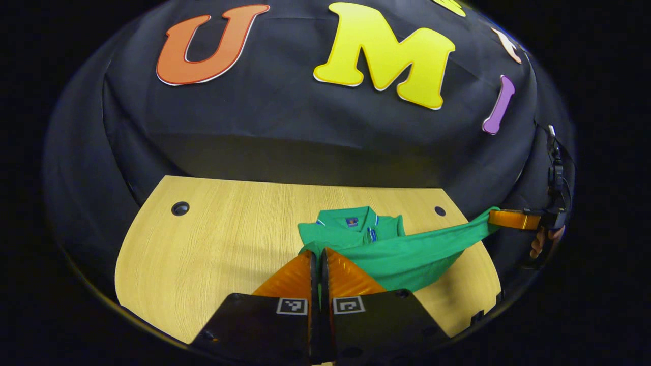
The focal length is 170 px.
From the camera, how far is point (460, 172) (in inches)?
17.94

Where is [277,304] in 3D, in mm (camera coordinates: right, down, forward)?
(-23, 66, 56)

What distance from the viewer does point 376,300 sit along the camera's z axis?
5.7 cm

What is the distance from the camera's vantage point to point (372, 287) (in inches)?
3.00

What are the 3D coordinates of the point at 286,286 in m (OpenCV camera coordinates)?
(-0.023, 0.071, 0.079)

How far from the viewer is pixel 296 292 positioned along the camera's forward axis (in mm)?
74

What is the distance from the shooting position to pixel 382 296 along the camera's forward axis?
2.37 inches

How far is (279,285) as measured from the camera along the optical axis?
8.0 centimetres

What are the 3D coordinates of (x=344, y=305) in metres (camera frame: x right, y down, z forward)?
(0.009, 0.064, 0.055)

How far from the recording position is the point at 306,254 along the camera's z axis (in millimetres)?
127

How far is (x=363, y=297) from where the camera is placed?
0.06 meters

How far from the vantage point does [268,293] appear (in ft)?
0.23
